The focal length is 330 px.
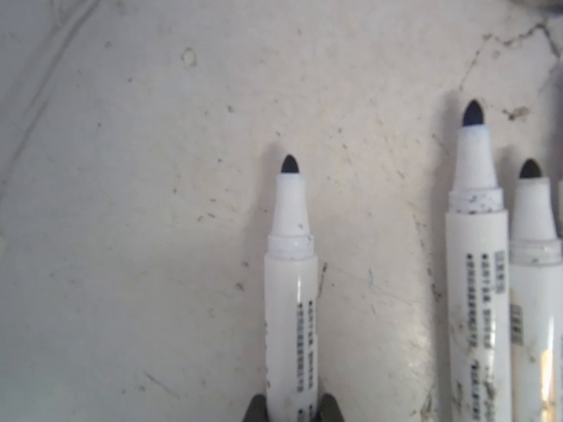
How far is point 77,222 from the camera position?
0.10m

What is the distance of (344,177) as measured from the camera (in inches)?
3.45

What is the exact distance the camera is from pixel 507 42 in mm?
81

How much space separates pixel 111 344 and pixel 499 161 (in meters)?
0.12

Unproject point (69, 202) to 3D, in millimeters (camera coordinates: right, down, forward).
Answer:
(-59, -2, 95)

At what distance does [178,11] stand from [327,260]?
0.236 ft

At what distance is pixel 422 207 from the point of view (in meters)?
0.09

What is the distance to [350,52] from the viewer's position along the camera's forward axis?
0.09 meters

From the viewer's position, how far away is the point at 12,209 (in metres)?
0.10

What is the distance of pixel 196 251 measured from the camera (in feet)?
0.30

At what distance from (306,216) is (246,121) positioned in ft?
0.10

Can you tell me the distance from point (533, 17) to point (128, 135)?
4.21 inches

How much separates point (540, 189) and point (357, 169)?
43 mm

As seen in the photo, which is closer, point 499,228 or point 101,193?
point 499,228

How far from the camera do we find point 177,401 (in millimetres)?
98

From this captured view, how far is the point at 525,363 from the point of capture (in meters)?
0.08

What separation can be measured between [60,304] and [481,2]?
0.448 feet

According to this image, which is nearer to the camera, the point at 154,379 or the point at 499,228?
the point at 499,228

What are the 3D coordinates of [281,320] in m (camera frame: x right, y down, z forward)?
(0.000, 0.025, 0.078)

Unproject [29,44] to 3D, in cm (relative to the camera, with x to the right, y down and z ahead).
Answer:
(-6.7, -4.1, 9.2)
